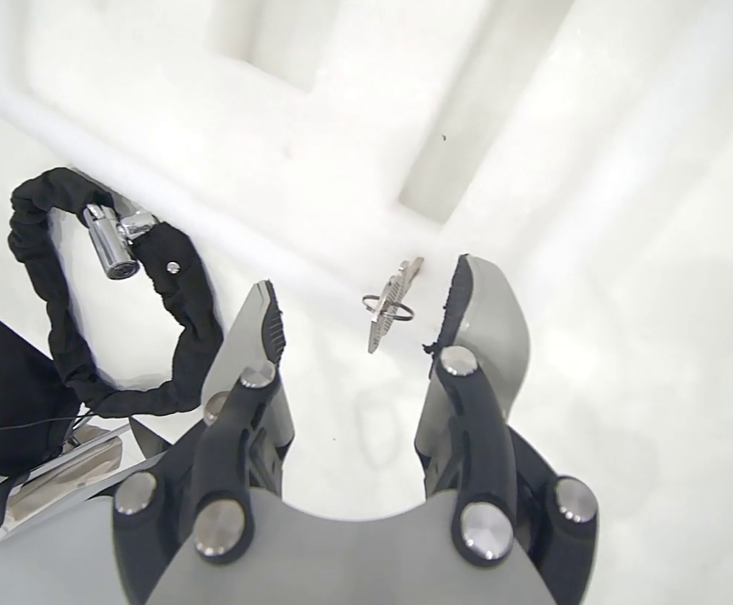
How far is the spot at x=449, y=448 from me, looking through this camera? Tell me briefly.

About 7.5 cm.

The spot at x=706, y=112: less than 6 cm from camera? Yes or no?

no

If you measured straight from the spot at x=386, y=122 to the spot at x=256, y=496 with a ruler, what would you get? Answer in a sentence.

I'd say 12.3 cm.

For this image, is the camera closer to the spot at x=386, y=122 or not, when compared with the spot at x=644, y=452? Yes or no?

yes

